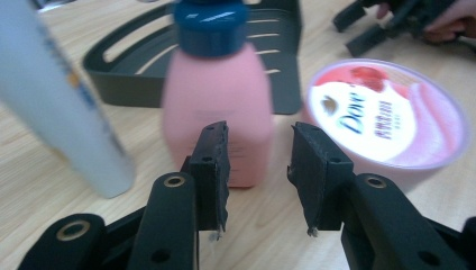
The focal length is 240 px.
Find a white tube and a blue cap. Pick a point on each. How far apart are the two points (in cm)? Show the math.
White tube: at (61, 106), depth ≈ 12.5 cm
Blue cap: at (208, 26), depth ≈ 10.8 cm
Gap across the image ≈ 8.5 cm
Depth gap = 12.5 - 10.8 = 1.7 cm
Distance = √(gap across the image² + depth gap²) = √(8.5² + 1.7²) = 8.7 cm
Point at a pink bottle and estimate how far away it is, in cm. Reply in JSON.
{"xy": [217, 106], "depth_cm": 13.0}
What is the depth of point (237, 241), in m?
0.17
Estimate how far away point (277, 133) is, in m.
0.23
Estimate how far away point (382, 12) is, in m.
0.32
